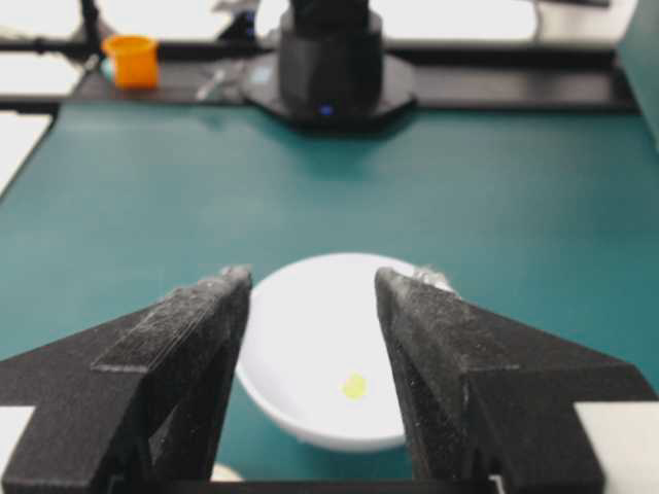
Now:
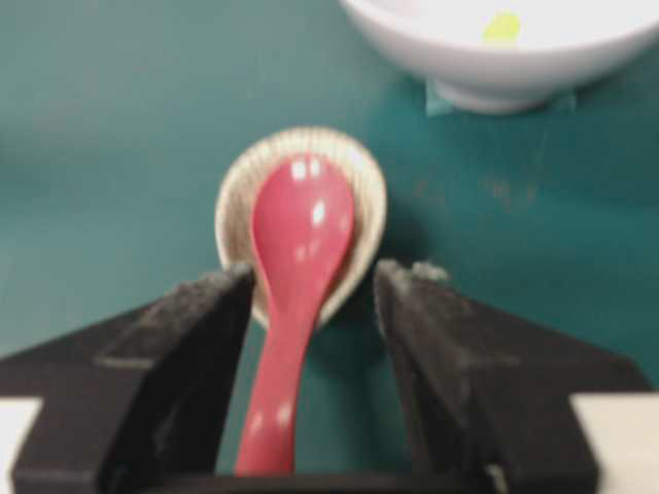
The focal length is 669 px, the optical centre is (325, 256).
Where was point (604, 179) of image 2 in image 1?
out of view
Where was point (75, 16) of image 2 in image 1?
[53, 328]
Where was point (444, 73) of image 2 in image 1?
[302, 439]
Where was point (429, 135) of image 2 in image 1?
[299, 461]
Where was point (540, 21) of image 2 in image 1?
[384, 378]
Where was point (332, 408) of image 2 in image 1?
out of view
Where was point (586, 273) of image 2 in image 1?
out of view
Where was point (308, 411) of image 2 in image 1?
out of view
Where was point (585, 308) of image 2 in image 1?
out of view
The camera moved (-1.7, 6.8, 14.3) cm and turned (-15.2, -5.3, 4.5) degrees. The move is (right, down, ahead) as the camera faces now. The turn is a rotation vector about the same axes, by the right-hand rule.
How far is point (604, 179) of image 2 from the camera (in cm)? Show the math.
Same point in image 1: out of view, so can't triangulate
Estimated depth: about 27.2 cm
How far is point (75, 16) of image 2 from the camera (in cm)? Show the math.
Same point in image 1: (53, 328)
Lens distortion: small
With the camera's turn undone = (53, 328) rotated by (15.2, 5.3, -4.5) degrees = (122, 168)
Shift in y = 168 - 16 = 152 px
Pixels from centre = 168 - 256 = -88 px
Depth = (focal length * move down - pixels from centre * move ahead) / shift = (669 * 6.8 - (-88) * 14.3) / 152 = (4549.2 - (-1258.4)) / 152 = 5807.6 / 152 = 38.2 cm
